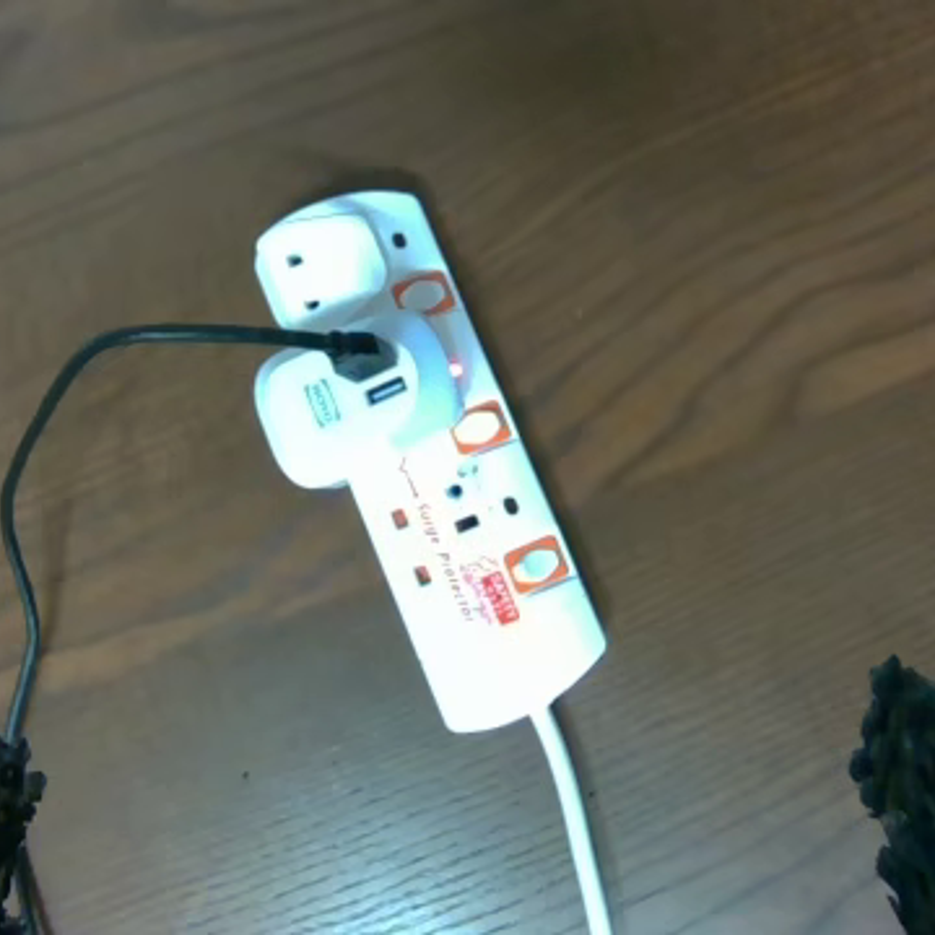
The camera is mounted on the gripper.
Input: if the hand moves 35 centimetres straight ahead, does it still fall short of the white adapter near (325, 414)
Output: no
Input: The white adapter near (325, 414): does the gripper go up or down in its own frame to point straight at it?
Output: down
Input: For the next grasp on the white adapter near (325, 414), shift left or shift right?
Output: left
